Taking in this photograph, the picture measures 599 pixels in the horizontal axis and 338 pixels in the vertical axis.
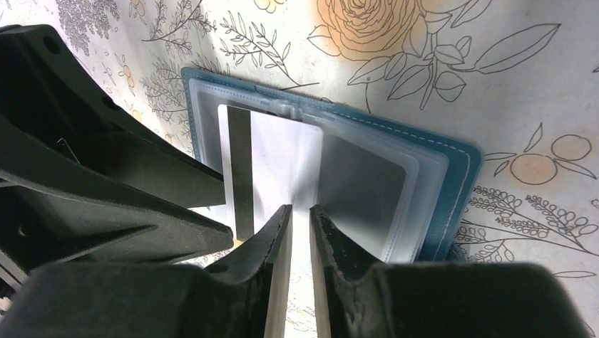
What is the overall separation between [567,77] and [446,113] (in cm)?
3.2

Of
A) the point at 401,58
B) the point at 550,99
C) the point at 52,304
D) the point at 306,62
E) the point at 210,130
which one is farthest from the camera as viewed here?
the point at 210,130

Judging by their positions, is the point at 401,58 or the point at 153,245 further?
the point at 153,245

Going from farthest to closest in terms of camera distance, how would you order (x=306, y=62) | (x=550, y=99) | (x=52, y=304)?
(x=306, y=62), (x=550, y=99), (x=52, y=304)

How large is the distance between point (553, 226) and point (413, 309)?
9.6 centimetres

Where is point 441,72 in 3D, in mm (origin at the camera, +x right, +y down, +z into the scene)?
(46, -31, 99)

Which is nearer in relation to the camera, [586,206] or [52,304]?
[52,304]

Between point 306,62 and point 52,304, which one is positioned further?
point 306,62

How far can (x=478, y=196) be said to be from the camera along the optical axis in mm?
107

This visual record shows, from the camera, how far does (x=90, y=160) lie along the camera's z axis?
0.154 m

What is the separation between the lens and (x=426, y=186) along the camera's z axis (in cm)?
11.3

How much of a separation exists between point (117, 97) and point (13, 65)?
0.135 meters

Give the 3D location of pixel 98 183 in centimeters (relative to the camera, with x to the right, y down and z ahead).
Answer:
(-7.9, 0.6, 12.1)

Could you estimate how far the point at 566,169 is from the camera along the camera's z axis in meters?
0.088

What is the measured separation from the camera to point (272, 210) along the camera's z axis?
6.53 inches

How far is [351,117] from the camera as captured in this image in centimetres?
12.4

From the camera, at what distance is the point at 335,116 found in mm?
128

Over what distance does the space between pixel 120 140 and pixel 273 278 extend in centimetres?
12.0

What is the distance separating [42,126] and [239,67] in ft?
0.305

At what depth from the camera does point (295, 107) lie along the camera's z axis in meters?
0.138

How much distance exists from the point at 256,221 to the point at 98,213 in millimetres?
78

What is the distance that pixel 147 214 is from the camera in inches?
5.08

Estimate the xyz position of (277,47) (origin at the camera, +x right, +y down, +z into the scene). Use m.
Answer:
(-0.009, -0.053, 0.135)
